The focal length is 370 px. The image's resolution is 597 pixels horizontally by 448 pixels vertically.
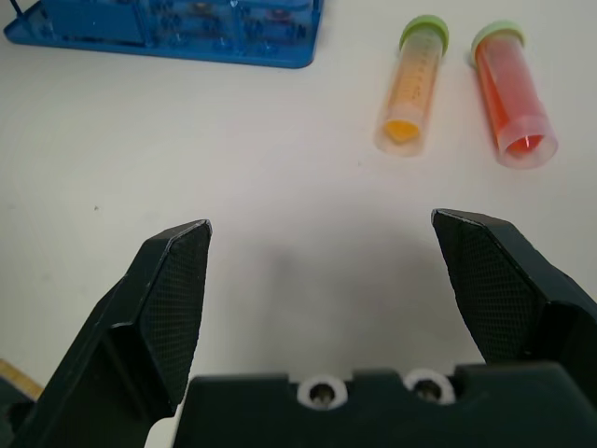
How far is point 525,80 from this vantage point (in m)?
0.21

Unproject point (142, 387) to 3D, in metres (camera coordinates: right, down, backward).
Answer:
(-0.027, 0.030, -0.066)

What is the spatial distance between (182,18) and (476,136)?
21.3cm

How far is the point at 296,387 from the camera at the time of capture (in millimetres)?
57

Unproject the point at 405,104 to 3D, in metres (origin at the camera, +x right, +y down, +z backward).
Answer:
(0.065, -0.070, -0.214)

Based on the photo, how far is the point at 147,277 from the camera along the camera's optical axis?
0.07 metres

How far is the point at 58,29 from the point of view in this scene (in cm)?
27.1

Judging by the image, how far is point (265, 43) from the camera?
0.27 m

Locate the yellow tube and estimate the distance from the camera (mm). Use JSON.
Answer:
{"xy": [410, 88], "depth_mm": 222}

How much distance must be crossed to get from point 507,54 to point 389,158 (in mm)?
100

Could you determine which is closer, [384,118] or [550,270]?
[550,270]

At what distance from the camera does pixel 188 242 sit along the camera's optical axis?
86mm

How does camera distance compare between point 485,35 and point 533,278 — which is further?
point 485,35

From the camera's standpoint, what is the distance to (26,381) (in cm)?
14.8

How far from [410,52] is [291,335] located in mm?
195

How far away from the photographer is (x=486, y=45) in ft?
0.76

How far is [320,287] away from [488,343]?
9.2 centimetres

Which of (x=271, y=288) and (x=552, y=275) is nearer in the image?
(x=552, y=275)
